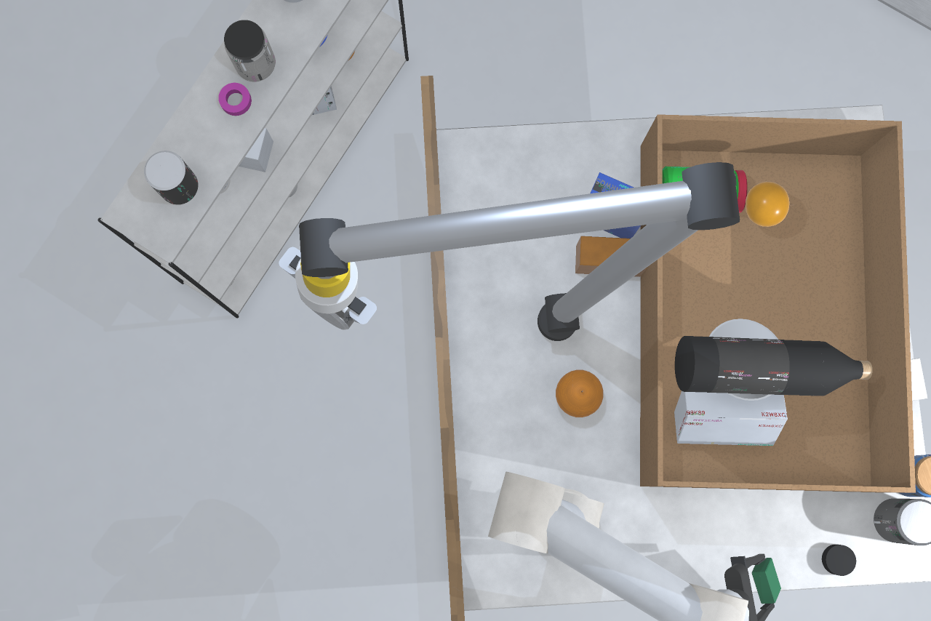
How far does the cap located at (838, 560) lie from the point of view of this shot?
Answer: 1.87 metres
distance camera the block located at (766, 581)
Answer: 1.77 metres
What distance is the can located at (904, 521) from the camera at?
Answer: 1.79 metres
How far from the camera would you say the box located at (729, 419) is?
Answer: 1.81 metres
